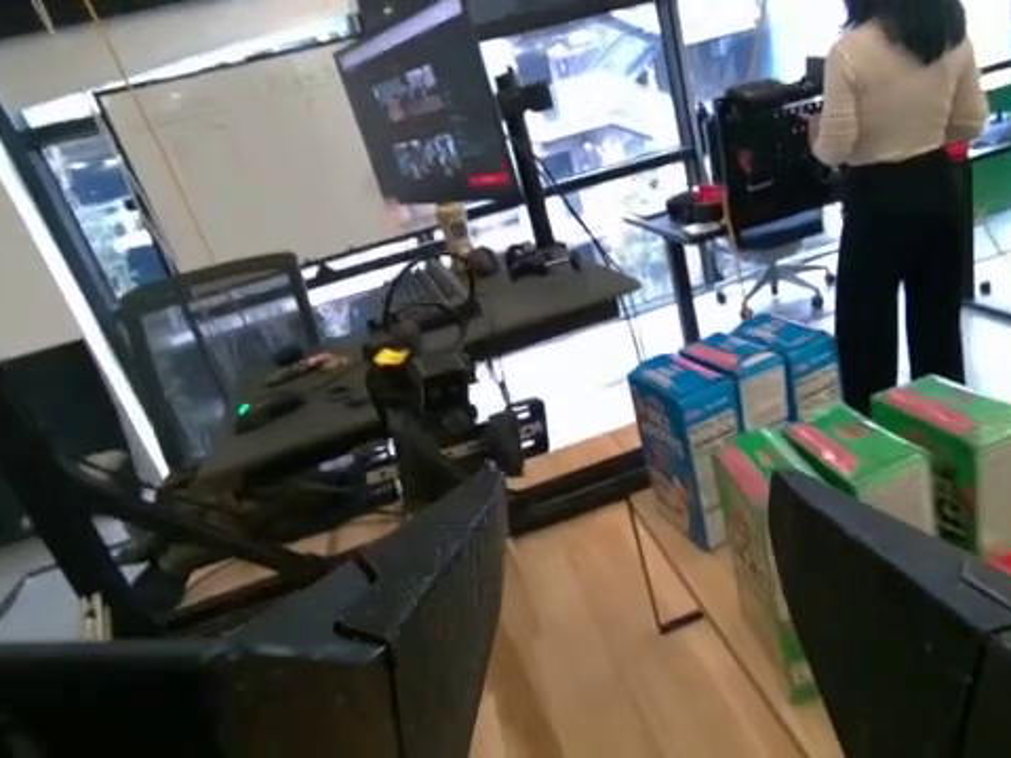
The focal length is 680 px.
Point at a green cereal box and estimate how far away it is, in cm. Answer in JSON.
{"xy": [870, 464], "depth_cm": 32.4}
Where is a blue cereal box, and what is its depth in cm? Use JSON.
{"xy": [725, 354], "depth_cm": 47.6}
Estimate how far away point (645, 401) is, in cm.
48.7
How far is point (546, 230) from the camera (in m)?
1.57
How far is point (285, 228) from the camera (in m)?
3.25
